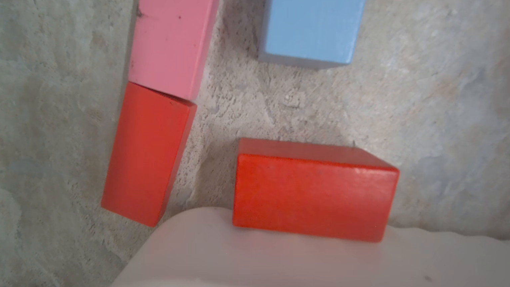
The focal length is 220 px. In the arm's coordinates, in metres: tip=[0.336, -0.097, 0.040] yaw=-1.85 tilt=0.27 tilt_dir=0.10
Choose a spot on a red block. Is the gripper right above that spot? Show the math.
Red block: pixel (312, 189)
Going straight down, the gripper lands at: (235, 233)
Error right in the image: about 0.030 m
Error up in the image: about 0.037 m
Image right, in the arm's axes = (cos(yaw), sin(yaw)) = (cos(-1.85), sin(-1.85)) = (-0.276, -0.961)
Image up, in the arm's axes = (-sin(yaw), cos(yaw)) = (0.961, -0.276)
Move = error right * image right + error up * image up = 0.030 * (-0.276, -0.961) + 0.037 * (0.961, -0.276) = (0.027, -0.039) m
Goal = tip + move = (0.336, -0.097) + (0.027, -0.039) = (0.363, -0.136) m
Length of the move = sqrt(0.027^2 + (-0.039)^2) = 0.047 m
Lined up (within 0.02 m)? 0.047 >= 0.02, so no
